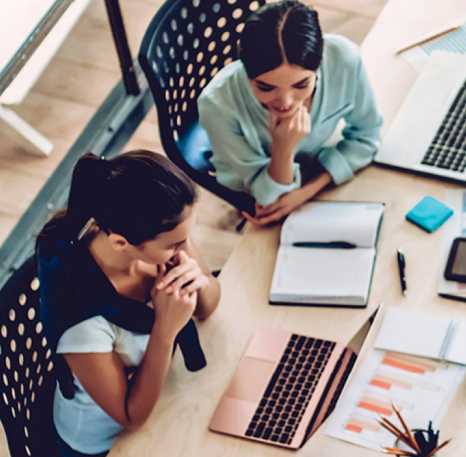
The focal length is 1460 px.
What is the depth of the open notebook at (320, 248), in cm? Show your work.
Edge pixels: (276, 255), (376, 255)
Real size across the line of sight ~ 25.4 cm
Apparent size = 376 - 276 = 100 px
Distance from the camera = focal length * real size / apparent size = 1460 * 25.4 / 100 = 370.8 cm
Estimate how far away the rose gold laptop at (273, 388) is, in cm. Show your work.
Edge pixels: (308, 336), (259, 441)
Real size across the line of sight ~ 28.0 cm
Apparent size = sqrt((308 - 259)**2 + (441 - 336)**2) = 116 px
Distance from the camera = focal length * real size / apparent size = 1460 * 28.0 / 116 = 352.4 cm
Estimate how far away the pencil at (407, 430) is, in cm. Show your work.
Edge pixels: (392, 406), (421, 451)
Real size across the line of sight ~ 11.8 cm
Apparent size = sqrt((421 - 392)**2 + (451 - 406)**2) = 54 px
Distance from the camera = focal length * real size / apparent size = 1460 * 11.8 / 54 = 319.0 cm
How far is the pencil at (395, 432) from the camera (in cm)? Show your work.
Edge pixels: (381, 418), (412, 447)
Real size across the line of sight ~ 9.4 cm
Apparent size = sqrt((412 - 381)**2 + (447 - 418)**2) = 42 px
Distance from the camera = focal length * real size / apparent size = 1460 * 9.4 / 42 = 326.8 cm
